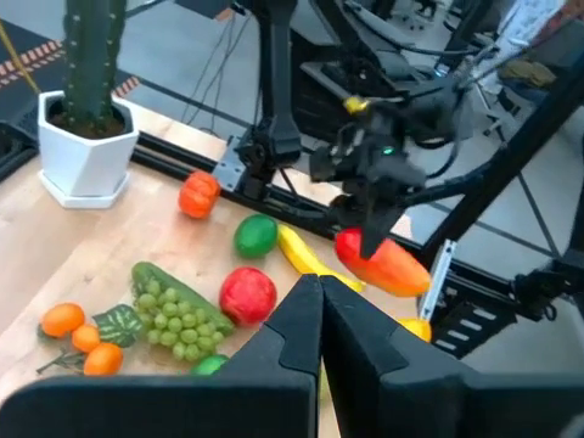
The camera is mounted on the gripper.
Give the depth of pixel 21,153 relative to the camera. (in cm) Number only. 62.3
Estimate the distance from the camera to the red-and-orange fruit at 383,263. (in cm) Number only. 45.5
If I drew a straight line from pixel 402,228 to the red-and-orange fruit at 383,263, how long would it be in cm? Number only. 43.9
